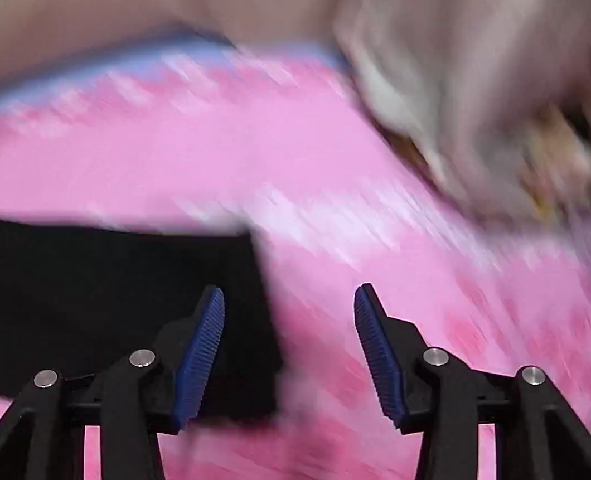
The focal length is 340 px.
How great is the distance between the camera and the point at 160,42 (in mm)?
461

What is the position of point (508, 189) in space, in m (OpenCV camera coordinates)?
(0.209, -0.044, 0.283)

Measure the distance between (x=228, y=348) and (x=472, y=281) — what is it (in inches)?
7.21

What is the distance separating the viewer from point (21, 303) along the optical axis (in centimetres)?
19.5

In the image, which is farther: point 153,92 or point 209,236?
point 153,92

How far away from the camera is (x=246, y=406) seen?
17.3 cm

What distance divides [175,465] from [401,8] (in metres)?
0.446

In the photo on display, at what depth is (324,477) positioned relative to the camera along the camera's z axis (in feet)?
0.482

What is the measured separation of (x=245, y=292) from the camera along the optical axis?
0.223 meters

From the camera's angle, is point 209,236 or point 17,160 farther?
point 17,160

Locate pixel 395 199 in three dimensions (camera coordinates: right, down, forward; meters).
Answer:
(0.088, -0.034, 0.287)

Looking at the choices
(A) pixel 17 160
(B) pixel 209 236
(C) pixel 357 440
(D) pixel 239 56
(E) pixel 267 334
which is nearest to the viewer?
(C) pixel 357 440

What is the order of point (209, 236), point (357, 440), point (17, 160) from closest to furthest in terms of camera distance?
point (357, 440)
point (209, 236)
point (17, 160)

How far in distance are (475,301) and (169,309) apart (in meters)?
0.217

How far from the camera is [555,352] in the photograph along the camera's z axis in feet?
0.692

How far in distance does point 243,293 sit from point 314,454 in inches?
4.43

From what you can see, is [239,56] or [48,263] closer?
[48,263]

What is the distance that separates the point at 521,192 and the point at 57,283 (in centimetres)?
41.9

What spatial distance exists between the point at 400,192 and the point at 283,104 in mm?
182

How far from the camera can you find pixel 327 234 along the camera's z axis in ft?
0.847

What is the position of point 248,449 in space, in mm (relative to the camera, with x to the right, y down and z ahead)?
(-24, 113, 156)

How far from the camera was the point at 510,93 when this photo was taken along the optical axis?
24.4 cm

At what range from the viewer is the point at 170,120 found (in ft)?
1.181
